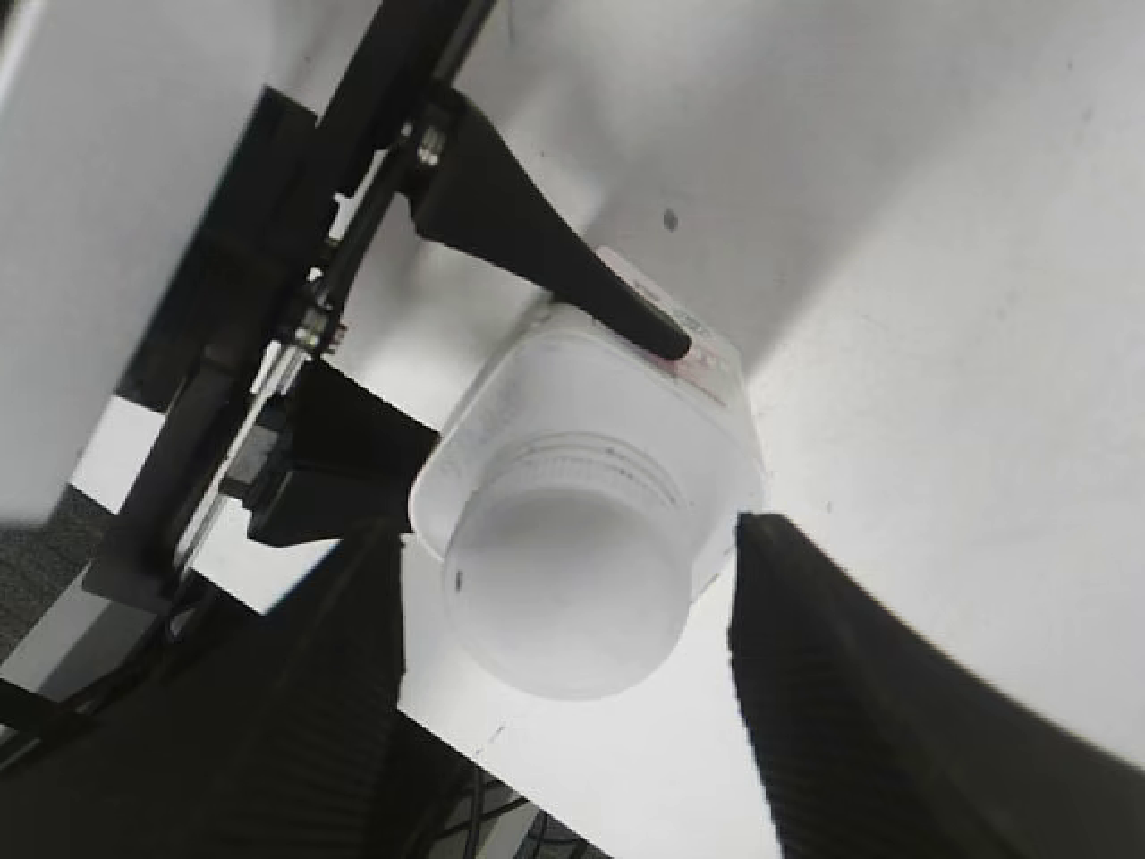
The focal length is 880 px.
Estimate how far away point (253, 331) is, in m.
0.143
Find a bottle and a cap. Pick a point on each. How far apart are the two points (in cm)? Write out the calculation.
Bottle: at (616, 403), depth ≈ 15.2 cm
Cap: at (568, 600), depth ≈ 13.2 cm
Difference in the image plane ≈ 3.1 cm
Depth difference = 15.2 - 13.2 = 2.0 cm
Distance = √(difference in the image plane² + depth difference²) = √(3.1² + 2.0²) = 3.7 cm
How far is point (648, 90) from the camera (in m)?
0.229
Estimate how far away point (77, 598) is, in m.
0.666
